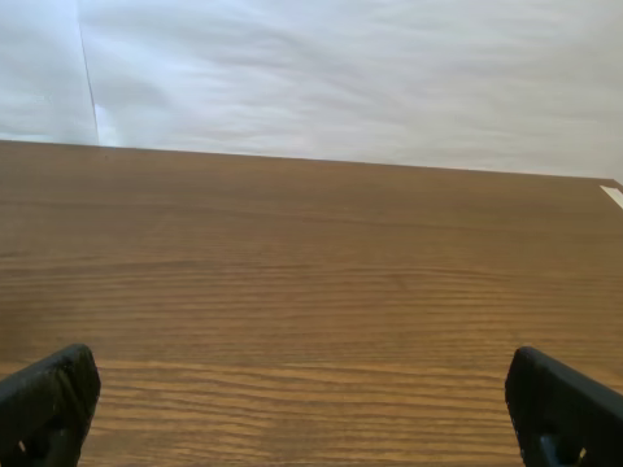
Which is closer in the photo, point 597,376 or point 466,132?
point 597,376

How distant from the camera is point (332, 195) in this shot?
0.549 meters

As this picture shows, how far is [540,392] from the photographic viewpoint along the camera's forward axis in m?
0.084

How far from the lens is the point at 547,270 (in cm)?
45.6

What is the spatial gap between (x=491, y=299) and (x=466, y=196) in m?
0.219

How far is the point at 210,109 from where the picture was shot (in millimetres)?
586

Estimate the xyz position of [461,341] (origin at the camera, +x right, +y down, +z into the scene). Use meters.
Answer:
(0.123, 0.089, 0.352)

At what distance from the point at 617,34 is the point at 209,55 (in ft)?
1.749

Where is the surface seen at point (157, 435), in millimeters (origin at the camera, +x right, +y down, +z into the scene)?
(-94, 124, 255)

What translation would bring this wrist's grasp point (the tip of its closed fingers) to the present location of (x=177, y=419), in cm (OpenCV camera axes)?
(-8.3, 8.7, 16.7)

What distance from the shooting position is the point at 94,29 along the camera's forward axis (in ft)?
1.702

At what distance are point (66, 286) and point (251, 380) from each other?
18.7cm

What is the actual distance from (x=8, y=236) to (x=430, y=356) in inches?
15.97

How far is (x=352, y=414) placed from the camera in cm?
28.3

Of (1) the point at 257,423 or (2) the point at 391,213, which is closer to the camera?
(1) the point at 257,423

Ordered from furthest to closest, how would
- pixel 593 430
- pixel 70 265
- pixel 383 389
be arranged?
pixel 70 265 > pixel 383 389 > pixel 593 430

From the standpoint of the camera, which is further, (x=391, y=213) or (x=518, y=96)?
(x=518, y=96)

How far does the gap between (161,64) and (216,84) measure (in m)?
0.073

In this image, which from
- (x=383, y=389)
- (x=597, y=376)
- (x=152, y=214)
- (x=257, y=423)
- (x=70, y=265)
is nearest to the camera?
(x=257, y=423)

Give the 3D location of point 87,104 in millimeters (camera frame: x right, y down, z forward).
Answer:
(-305, -176, 570)

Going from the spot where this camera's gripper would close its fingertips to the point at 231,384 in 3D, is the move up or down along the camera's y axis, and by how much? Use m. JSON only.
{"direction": "down", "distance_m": 0.073}

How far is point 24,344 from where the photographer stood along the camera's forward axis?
0.301 meters

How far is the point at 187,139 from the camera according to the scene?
0.608 metres

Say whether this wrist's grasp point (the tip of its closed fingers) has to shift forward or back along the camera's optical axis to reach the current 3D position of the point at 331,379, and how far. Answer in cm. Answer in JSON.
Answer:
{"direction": "forward", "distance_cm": 20.7}

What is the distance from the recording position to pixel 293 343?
0.331 m

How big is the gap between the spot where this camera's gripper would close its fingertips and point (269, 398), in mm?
206

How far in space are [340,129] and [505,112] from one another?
0.783ft
